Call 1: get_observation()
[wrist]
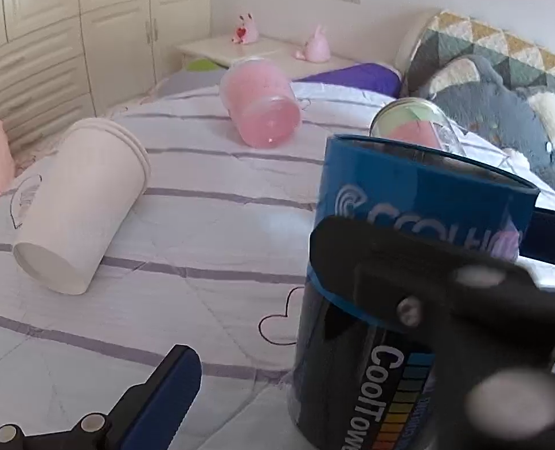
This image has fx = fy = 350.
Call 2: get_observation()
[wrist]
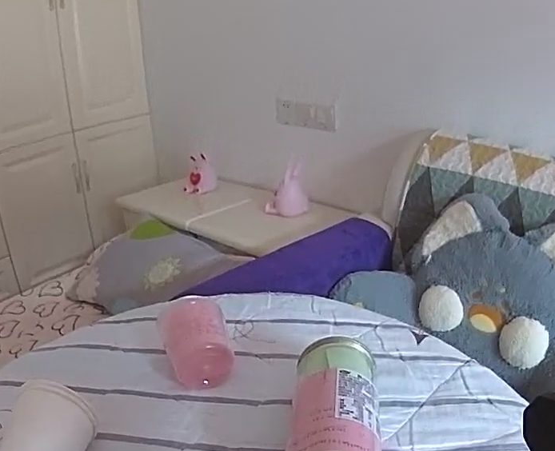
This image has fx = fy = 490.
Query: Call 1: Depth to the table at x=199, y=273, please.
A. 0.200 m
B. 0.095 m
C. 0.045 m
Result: A
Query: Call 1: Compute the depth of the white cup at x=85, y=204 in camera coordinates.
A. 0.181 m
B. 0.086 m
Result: A
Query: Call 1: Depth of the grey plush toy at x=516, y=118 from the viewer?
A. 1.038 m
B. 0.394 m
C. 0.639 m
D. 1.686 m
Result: C
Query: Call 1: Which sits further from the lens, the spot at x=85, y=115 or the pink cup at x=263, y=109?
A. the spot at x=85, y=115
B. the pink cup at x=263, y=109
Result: A
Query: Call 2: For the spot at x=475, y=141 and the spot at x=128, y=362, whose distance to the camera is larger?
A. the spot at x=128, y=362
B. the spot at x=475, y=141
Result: B
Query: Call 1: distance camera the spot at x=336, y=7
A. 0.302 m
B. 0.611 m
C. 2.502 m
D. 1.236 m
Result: D
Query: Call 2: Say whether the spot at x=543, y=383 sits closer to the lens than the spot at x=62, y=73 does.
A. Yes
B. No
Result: A
